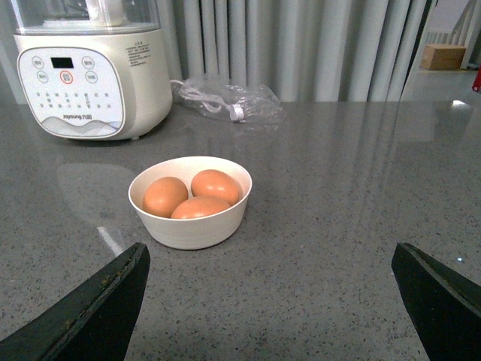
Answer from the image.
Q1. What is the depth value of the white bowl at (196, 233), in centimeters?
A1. 25.5

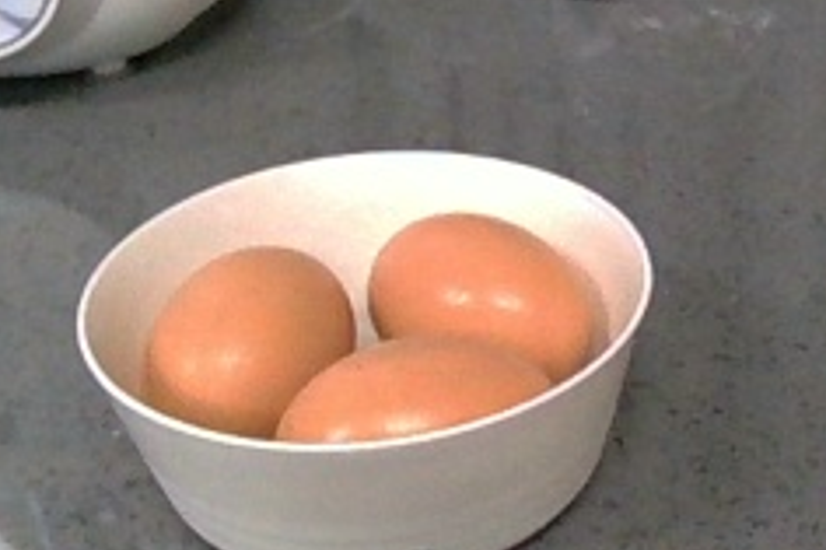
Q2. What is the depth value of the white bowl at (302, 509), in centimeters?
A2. 25.4

